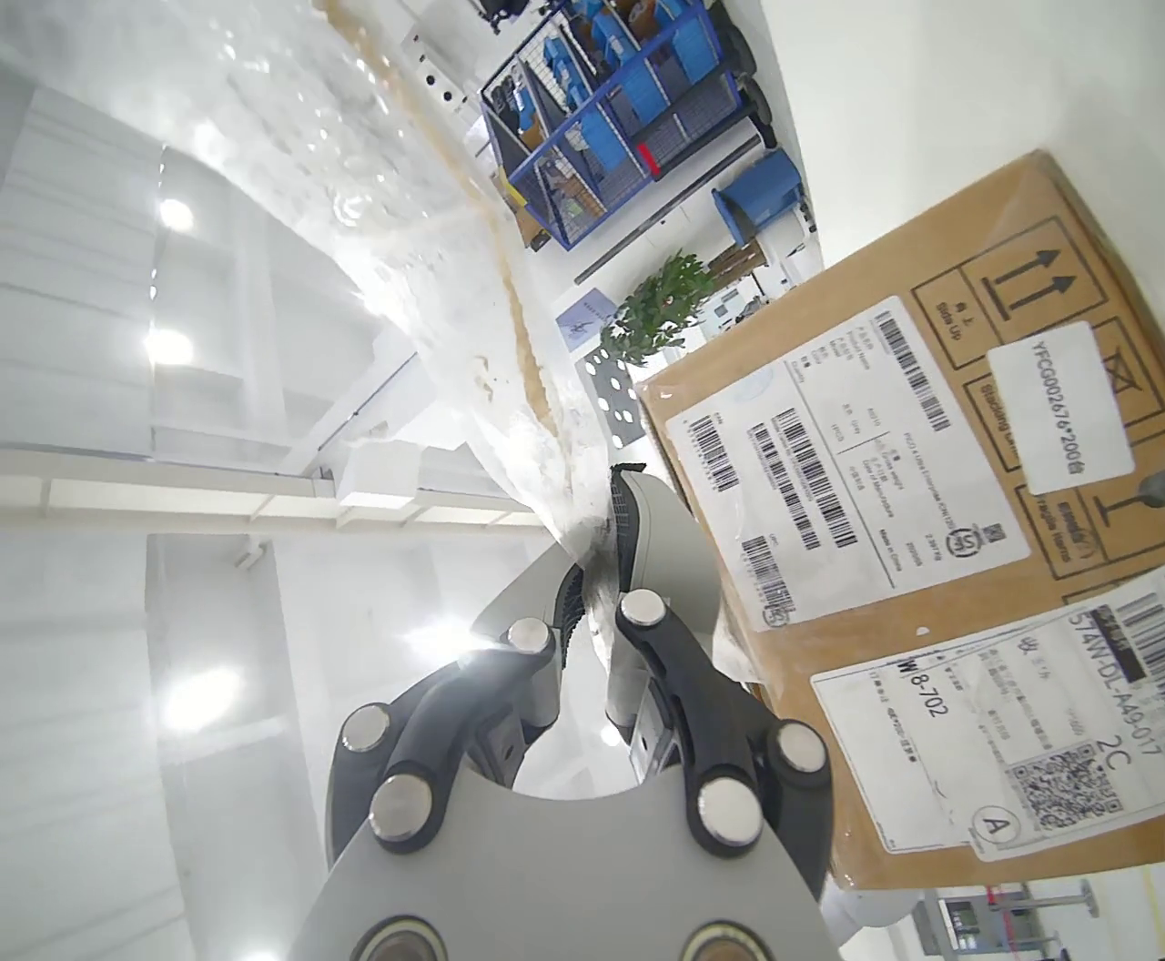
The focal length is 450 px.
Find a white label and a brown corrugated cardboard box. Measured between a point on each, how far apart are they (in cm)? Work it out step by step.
White label: pixel (1066, 421), depth ≈ 13.5 cm
Brown corrugated cardboard box: pixel (977, 275), depth ≈ 14.4 cm
Gap across the image ≈ 5.4 cm
Depth gap = 14.4 - 13.5 = 0.9 cm
Straight-line distance = sqrt(gap across the image^2 + depth gap^2) = sqrt(5.4^2 + 0.9^2) = 5.5 cm
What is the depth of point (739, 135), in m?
2.617
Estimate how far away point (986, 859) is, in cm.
14.7
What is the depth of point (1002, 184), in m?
0.139
